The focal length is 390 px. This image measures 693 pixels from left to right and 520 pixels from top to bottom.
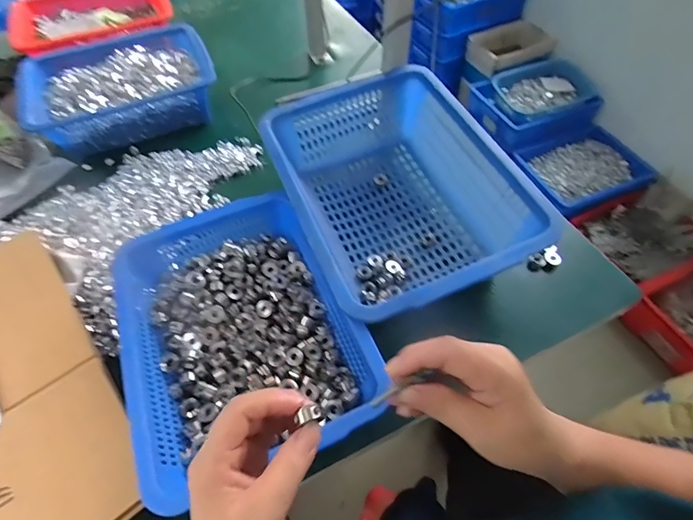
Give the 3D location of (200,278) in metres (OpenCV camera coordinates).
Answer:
(-0.173, 0.022, 0.465)

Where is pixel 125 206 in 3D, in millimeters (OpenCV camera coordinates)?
(-340, -82, 607)

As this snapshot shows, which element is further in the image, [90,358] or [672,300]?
[672,300]

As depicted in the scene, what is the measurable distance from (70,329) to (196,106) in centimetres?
43.9

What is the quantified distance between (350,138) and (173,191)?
11.67 inches

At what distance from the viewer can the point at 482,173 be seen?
521 mm

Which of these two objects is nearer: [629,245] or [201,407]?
[201,407]

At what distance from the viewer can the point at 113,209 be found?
0.606 m

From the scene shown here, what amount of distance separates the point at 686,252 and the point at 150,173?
1574mm

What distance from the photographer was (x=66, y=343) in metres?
0.437

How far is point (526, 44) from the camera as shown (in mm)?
2082

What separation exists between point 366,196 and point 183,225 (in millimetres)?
276

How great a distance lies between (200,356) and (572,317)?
48.4 cm

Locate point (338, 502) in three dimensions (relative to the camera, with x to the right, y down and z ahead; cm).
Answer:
(-2.2, 63.4, 103.0)

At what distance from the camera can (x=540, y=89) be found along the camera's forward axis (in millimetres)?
1642

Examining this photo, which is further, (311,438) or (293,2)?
(293,2)

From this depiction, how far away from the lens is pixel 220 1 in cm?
107.2

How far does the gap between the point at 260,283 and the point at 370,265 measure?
0.151 m

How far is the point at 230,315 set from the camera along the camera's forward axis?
46.4 centimetres

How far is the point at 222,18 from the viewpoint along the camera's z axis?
3.493 ft

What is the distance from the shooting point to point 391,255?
0.550m

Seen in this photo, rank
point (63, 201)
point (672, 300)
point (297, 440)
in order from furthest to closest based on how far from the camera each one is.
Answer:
point (672, 300) > point (63, 201) > point (297, 440)

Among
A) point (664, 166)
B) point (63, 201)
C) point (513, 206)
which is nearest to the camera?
point (513, 206)
